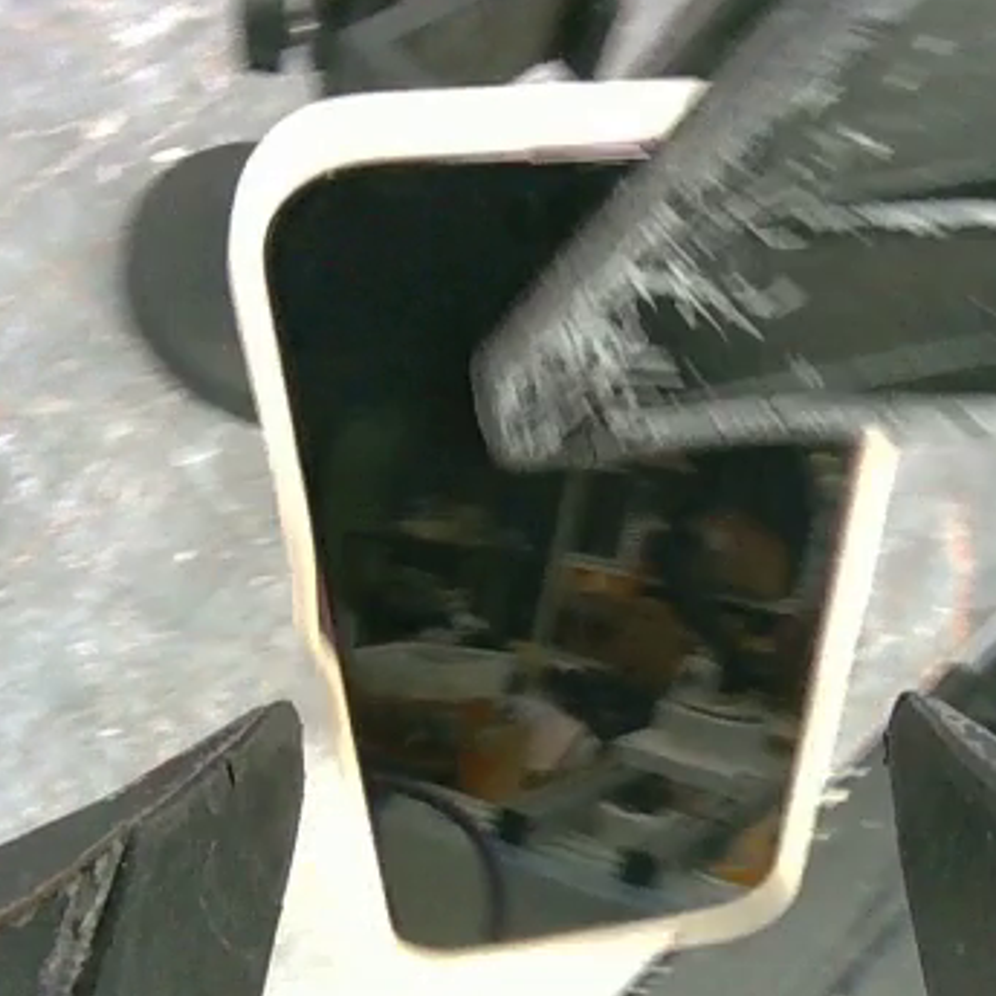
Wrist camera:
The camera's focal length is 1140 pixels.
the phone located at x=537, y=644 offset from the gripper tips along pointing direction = 1.5 cm
